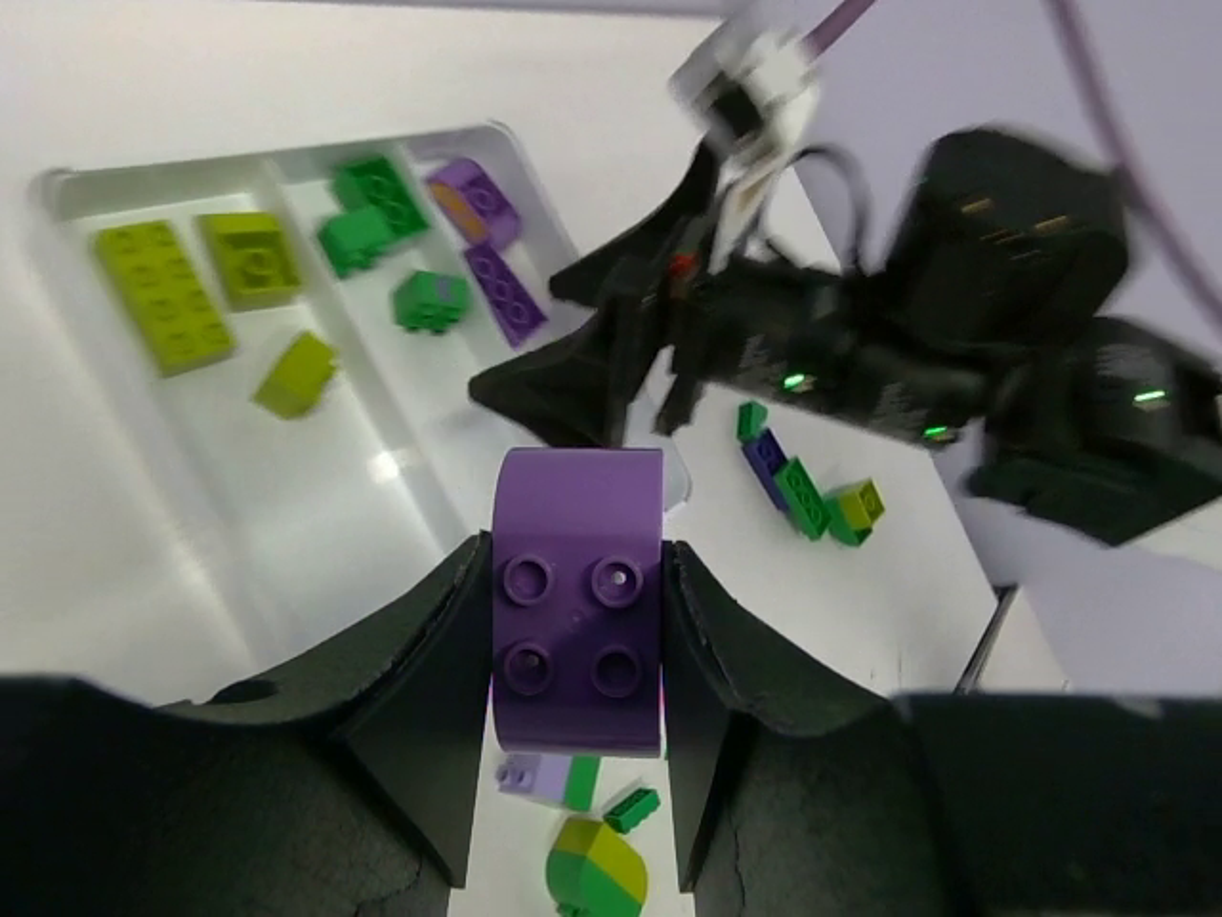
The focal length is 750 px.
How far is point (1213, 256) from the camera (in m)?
0.633
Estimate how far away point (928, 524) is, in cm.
77.1
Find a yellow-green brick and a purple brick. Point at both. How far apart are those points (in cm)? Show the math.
Yellow-green brick: at (142, 256), depth ≈ 32.3 cm
Purple brick: at (575, 511), depth ≈ 13.9 cm
Offset across the image ≈ 22.1 cm
Depth offset = 32.3 - 13.9 = 18.4 cm
Total distance = sqrt(offset across the image^2 + depth offset^2) = sqrt(22.1^2 + 18.4^2) = 28.8 cm
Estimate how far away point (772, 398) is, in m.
0.313
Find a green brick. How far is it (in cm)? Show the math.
Location: (795, 486)
Edges: (784, 467), (821, 536)
Apparent span = sqrt((821 - 784)^2 + (536 - 467)^2) = 78 px
Real span ≈ 6.6 cm
Distance = focal length * real span / apparent span = 750 * 6.6 / 78 = 63.5 cm
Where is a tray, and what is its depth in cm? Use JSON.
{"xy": [312, 516], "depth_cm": 36.1}
